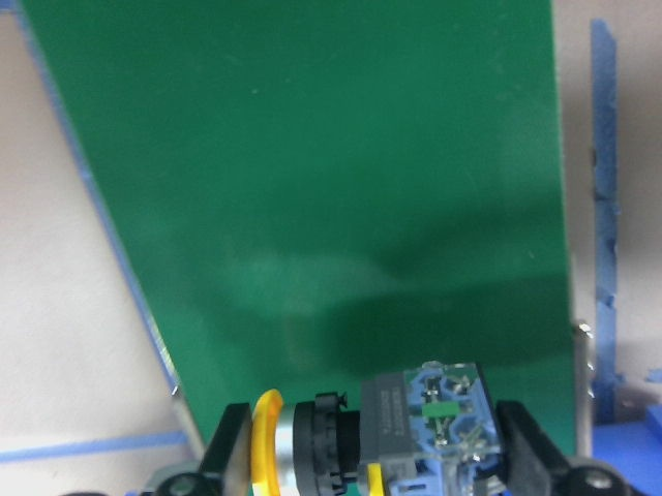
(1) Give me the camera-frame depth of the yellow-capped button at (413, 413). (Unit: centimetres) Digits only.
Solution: 14.2
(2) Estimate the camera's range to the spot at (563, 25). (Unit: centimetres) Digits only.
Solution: 23.4
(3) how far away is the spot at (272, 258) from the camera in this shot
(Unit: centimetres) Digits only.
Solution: 19.9
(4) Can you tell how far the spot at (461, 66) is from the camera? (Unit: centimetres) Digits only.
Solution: 17.0
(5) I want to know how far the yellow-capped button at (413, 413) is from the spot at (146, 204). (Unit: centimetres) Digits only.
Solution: 12.9
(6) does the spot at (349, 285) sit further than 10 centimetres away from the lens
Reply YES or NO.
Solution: YES
